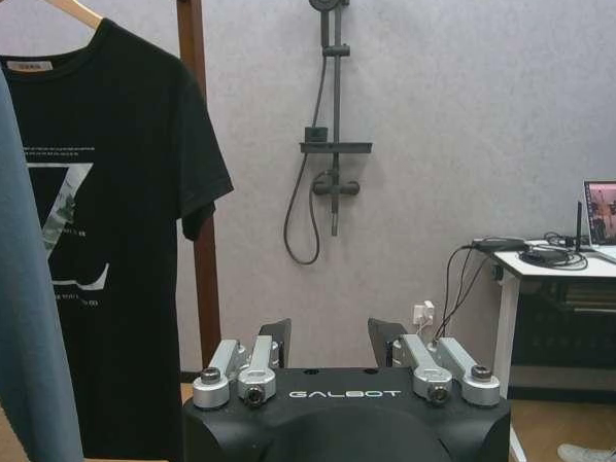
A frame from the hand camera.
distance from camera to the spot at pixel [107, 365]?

Approximately 56.4 centimeters

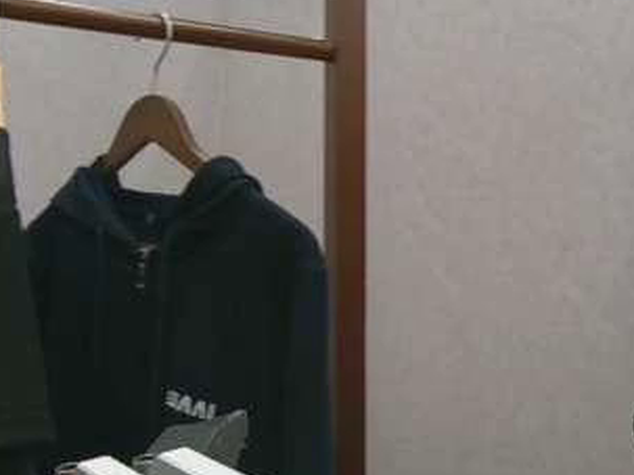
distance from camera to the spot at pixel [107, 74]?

Approximately 239.6 centimeters

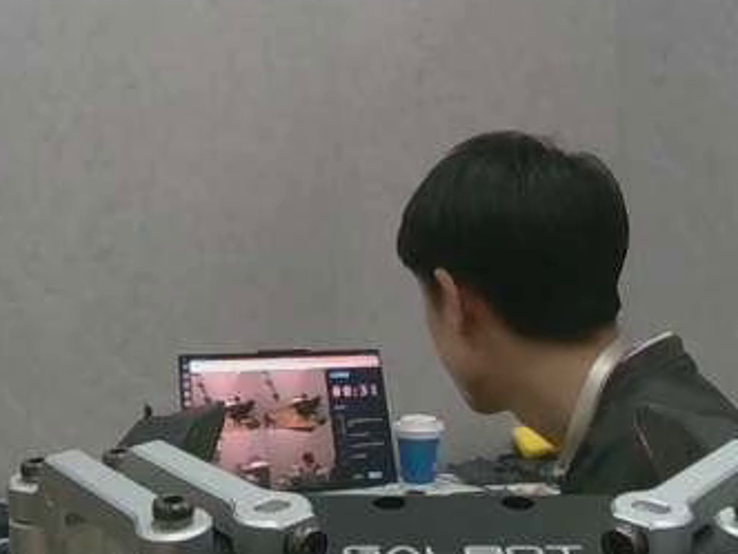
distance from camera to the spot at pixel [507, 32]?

Approximately 164.2 centimeters

